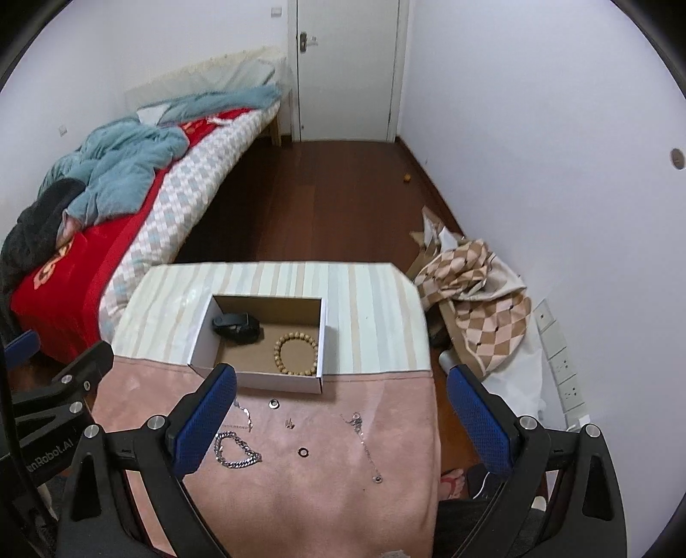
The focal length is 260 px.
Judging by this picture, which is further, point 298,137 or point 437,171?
point 298,137

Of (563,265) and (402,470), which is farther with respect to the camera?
(563,265)

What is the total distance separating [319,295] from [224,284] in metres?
0.184

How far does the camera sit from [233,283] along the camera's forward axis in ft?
1.523

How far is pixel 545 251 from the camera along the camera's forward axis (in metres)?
0.615

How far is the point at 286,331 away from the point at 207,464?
0.239 meters

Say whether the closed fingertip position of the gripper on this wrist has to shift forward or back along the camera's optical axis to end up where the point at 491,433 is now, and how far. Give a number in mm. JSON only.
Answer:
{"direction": "back", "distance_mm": 64}

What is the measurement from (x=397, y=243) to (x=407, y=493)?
1073 millimetres

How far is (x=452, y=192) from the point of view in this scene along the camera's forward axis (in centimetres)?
122.2

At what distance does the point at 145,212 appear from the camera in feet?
1.837

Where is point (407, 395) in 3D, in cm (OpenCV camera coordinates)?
(9.4, 14.7, 34.6)

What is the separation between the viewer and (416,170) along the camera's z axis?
1.700m

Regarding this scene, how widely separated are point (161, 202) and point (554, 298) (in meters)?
1.174

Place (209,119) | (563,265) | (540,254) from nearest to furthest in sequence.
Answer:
1. (563,265)
2. (540,254)
3. (209,119)

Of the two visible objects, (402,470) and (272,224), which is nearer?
(402,470)

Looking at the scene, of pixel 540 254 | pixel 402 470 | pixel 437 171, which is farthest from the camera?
pixel 437 171

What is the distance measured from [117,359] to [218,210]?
1.194 metres

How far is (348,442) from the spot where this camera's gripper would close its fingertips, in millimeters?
237

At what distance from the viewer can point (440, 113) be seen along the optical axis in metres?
1.177

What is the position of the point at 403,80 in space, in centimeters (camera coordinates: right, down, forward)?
(50.7, -172.2, 159.6)

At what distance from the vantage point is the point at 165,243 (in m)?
0.549

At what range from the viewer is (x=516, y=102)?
0.574m

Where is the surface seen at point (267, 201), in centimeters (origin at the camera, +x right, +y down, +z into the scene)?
(-41.2, -50.8, 139.1)

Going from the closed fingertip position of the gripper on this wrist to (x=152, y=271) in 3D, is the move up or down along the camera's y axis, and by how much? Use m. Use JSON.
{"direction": "up", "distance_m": 0.081}

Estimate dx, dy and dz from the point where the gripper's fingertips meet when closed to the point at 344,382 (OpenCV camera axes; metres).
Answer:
(0.003, 0.091, 0.229)

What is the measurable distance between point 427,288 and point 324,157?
150.6 cm

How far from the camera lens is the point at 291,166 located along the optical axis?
1.689 m
